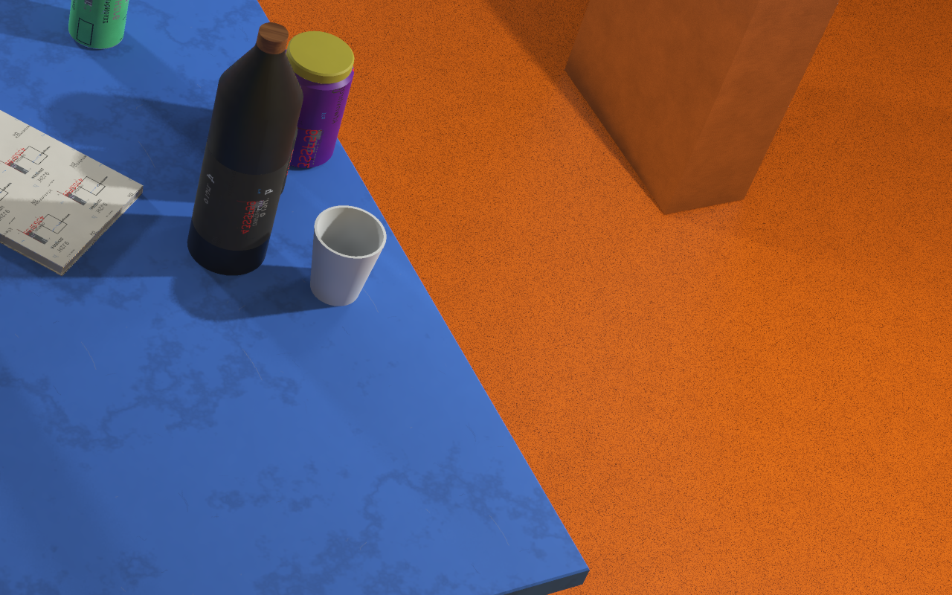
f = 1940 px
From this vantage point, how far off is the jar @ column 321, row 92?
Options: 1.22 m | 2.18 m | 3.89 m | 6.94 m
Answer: 2.18 m
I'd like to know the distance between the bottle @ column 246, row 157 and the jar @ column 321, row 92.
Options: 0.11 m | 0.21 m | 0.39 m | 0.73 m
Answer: 0.21 m
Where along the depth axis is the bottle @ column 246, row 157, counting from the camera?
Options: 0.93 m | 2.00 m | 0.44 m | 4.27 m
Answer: 2.00 m
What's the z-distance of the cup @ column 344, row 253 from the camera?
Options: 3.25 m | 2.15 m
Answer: 2.15 m
